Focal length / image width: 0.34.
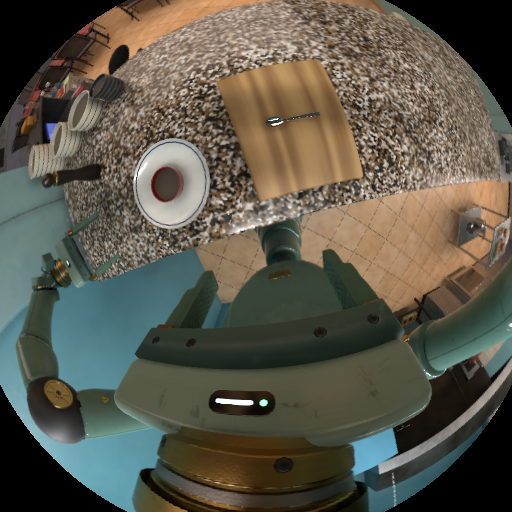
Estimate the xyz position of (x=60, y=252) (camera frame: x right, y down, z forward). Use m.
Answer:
(-0.417, -0.007, 0.196)

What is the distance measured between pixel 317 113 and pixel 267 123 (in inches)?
3.81

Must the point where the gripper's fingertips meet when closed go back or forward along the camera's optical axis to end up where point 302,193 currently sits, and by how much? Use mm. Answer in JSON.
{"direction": "forward", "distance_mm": 193}

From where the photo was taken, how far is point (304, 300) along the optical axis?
1.186 feet

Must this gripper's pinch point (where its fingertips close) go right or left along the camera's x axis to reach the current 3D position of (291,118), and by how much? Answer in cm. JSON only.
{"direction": "right", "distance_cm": 5.3}

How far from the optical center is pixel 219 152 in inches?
12.57

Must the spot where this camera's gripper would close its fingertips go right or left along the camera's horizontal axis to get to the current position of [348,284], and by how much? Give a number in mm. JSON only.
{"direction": "right", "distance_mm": 44}

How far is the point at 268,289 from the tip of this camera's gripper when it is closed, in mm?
279

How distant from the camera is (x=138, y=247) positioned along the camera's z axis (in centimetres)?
43.6

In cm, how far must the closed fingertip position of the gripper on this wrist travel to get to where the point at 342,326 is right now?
10.3

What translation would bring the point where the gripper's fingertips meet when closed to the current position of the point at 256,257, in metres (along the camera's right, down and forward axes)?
(-0.005, 0.004, 1.756)

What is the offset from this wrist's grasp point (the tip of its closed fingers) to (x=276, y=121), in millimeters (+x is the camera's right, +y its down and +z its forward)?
(26, -254, 91)

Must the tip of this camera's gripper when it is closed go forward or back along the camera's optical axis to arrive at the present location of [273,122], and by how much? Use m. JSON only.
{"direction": "forward", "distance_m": 0.092}

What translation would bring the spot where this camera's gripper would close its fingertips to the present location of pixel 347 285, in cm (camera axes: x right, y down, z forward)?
(4.3, 0.4, -6.2)

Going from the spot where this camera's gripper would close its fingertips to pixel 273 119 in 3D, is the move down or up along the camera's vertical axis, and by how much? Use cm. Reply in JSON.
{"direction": "up", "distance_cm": 25.7}

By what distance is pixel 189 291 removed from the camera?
0.126 metres

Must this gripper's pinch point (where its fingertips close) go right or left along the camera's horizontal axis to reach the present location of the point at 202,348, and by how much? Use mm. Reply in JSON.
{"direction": "left", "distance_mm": 31}

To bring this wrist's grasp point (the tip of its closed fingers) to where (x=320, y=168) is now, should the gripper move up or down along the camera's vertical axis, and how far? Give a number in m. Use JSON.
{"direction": "up", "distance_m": 0.174}
